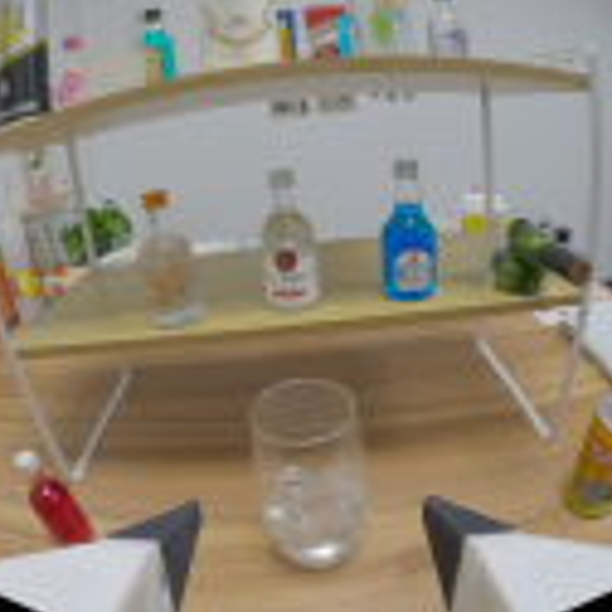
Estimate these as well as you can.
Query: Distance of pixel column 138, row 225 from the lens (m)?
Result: 2.079 m
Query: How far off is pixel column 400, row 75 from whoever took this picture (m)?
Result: 0.234 m
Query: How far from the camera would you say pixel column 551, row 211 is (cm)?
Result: 211.5 cm
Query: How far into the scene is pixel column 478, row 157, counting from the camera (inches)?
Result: 78.3 in
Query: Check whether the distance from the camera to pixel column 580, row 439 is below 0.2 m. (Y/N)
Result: N
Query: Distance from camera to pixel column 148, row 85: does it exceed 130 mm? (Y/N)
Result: Y
